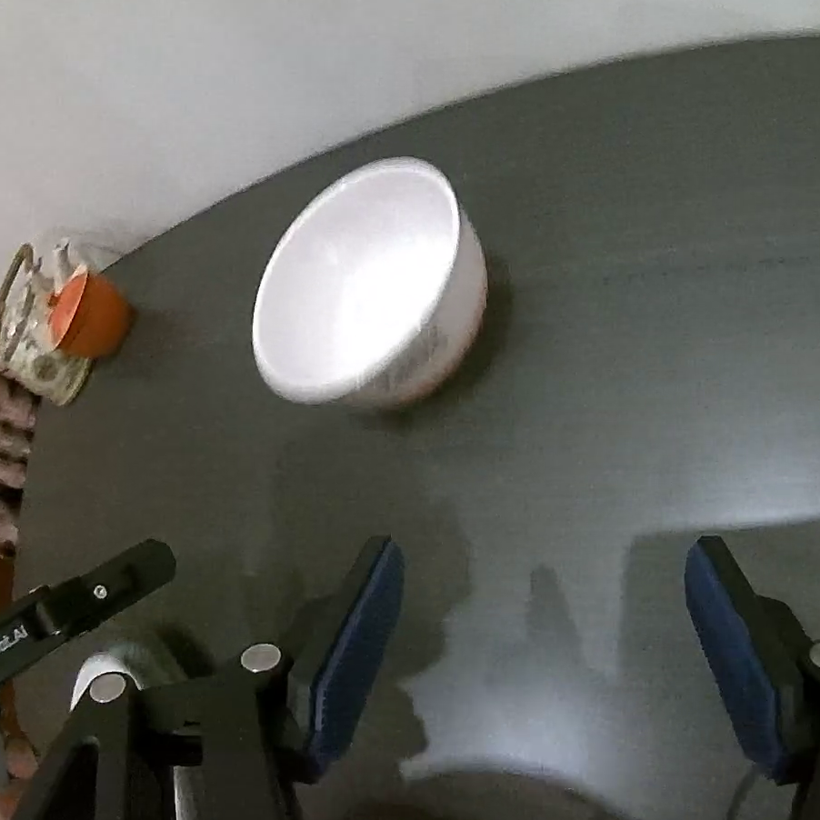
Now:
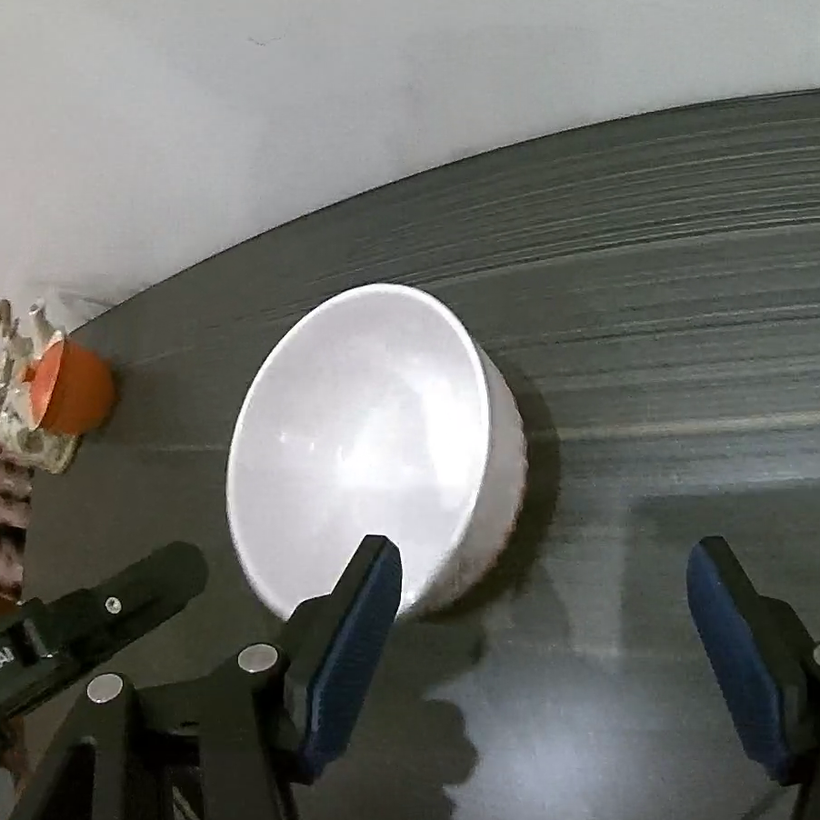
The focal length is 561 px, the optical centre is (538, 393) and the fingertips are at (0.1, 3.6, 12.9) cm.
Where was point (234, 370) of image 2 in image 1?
[239, 306]
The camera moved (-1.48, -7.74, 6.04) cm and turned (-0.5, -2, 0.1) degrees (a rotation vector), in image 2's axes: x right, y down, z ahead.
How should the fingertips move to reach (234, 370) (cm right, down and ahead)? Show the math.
Match in image 1: (239, 306)
Lens distortion: too large to triangulate
Depth ~ 30.2 cm
Right of the camera ~ -18.3 cm
Down from the camera ~ -1.4 cm
Offset = (right, down, depth) - fingertips = (-18.3, -1.4, 30.2) - (0.1, 3.6, 12.9) = (-18.4, -5.0, 17.3) cm
Would closing now pinch that exact spot? no
